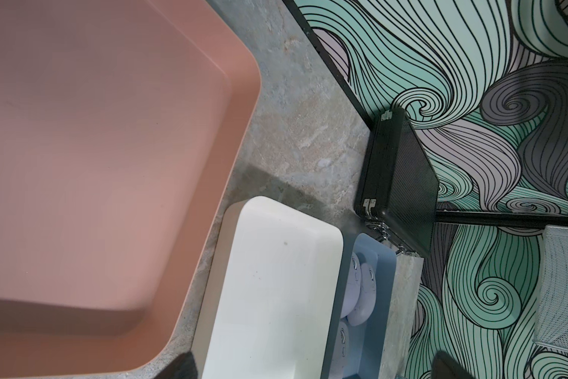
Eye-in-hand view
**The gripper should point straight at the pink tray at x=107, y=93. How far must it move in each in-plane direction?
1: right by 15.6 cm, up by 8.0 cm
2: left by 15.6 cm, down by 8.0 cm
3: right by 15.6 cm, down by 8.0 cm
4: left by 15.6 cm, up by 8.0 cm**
4: left by 15.6 cm, up by 8.0 cm

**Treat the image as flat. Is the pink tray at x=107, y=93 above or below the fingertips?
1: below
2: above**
2: above

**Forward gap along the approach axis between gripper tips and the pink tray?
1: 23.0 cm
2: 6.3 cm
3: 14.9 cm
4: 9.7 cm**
3: 14.9 cm

